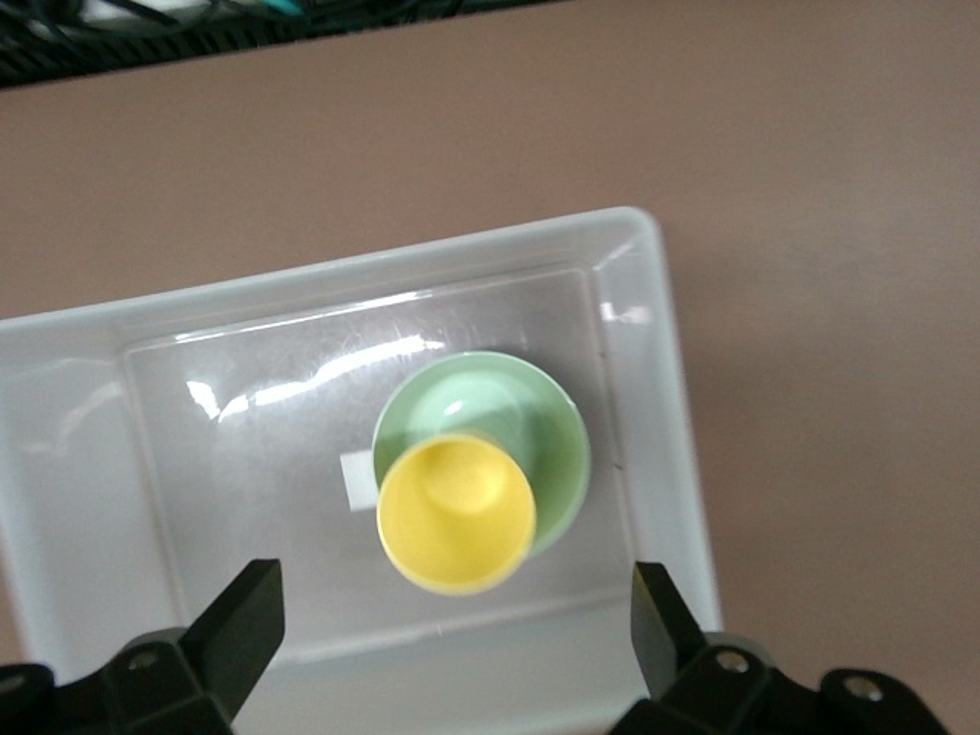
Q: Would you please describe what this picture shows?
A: A yellow cup rests in or over a green bowl inside a whitish plastic bin on a brown surface, with two black gripper fingers reaching in from the bottom.
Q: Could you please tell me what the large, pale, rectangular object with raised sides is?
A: It is a plastic bin or tray.
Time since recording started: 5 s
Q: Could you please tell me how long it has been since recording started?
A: 5 seconds
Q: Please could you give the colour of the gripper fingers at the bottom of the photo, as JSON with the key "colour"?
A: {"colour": "black"}
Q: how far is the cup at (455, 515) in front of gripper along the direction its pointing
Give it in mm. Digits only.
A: 186
